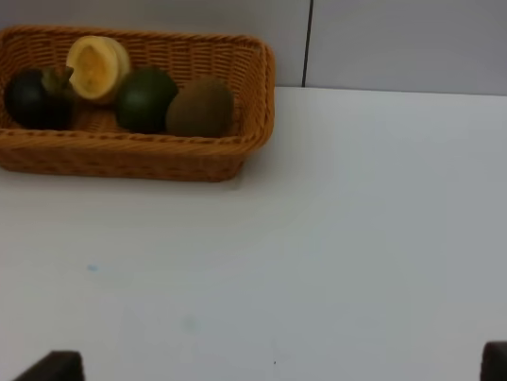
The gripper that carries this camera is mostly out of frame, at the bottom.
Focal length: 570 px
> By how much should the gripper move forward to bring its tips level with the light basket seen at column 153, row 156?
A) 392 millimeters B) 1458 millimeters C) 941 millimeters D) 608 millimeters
A
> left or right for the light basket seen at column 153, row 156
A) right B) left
B
